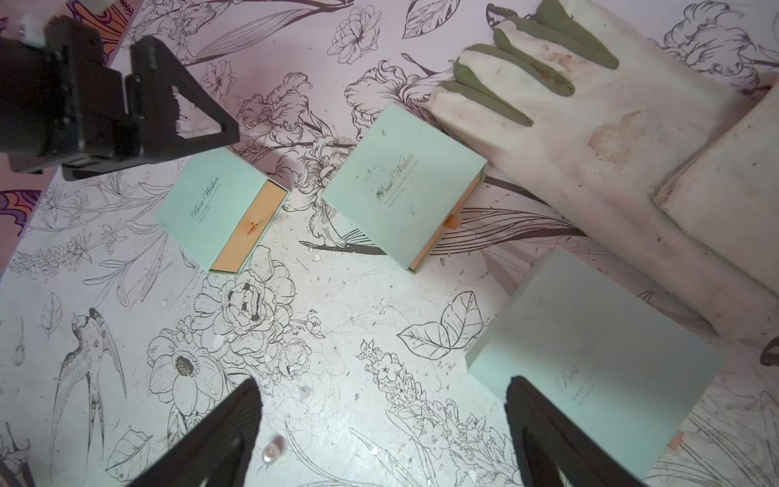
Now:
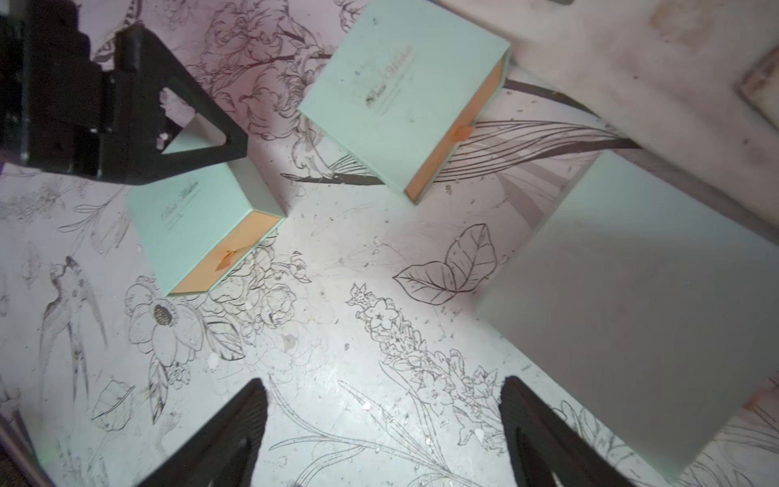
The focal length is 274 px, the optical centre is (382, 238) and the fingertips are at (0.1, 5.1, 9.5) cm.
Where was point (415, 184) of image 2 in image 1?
[416, 260]
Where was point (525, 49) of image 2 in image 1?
[499, 155]
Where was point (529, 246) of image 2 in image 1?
[506, 318]
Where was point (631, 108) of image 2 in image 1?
[578, 207]
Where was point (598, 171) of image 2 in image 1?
[554, 262]
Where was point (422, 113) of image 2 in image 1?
[421, 208]
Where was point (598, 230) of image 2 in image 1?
[556, 307]
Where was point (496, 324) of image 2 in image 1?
[483, 378]
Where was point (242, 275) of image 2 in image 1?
[262, 329]
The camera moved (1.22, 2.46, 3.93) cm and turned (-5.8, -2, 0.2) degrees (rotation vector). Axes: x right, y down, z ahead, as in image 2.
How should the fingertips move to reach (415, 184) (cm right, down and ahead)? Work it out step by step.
Same point in image 1: (416, 260)
Lens distortion: small, but non-square pixels can throw off triangulation
Estimated depth ≈ 16.1 cm
Right of the camera ≈ 1.9 cm
Down from the camera ≈ -3.0 cm
From the fingertips = (right, down, depth) - fingertips = (1.9, -3.0, 16.1) - (0.1, 5.1, 9.5) = (1.8, -8.1, 6.6) cm
Between the fingers? no
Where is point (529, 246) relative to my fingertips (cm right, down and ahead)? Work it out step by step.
Same point in image 1: (506, 318)
Lens distortion: small, but non-square pixels can throw off triangulation
Estimated depth ≈ 12.8 cm
Right of the camera = (x - centre x) * depth / focal length = (529 - 382) * 12.8 / 274 = 6.9 cm
Down from the camera = (y - centre y) * depth / focal length = (246 - 238) * 12.8 / 274 = 0.4 cm
From the fingertips = (right, down, depth) - fingertips = (6.9, 0.4, 12.8) - (0.1, 5.1, 9.5) = (6.8, -4.7, 3.3) cm
Between the fingers? no
